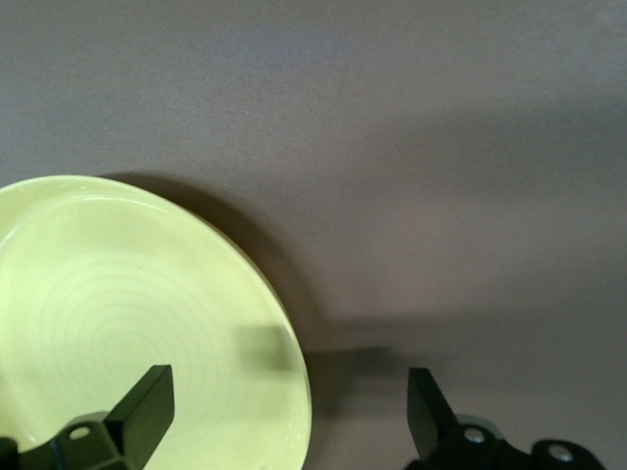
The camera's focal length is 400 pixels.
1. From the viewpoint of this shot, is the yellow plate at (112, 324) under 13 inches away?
yep
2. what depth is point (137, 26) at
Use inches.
6.0 inches
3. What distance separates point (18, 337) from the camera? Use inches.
7.8 inches
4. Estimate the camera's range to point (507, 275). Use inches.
5.8 inches
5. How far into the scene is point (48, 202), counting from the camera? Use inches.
6.7 inches
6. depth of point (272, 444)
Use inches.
7.2 inches
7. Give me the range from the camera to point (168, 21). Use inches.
5.9 inches
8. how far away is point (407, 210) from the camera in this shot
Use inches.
5.9 inches
